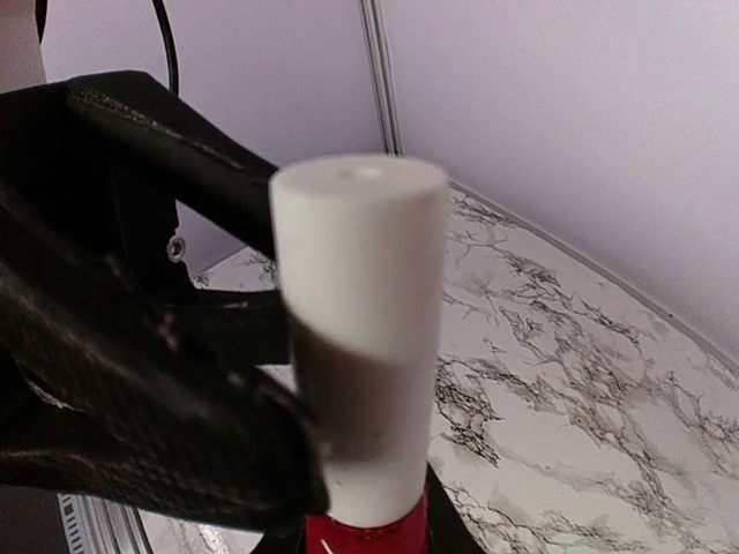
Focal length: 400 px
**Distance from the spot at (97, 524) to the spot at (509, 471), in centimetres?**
about 51.1 cm

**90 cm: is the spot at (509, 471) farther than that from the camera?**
no

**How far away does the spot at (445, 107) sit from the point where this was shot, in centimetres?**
about 68.4 cm

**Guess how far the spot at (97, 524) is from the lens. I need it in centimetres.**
about 36.8 cm

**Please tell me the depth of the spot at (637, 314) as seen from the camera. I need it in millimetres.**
about 461 mm

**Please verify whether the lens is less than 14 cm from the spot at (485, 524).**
no

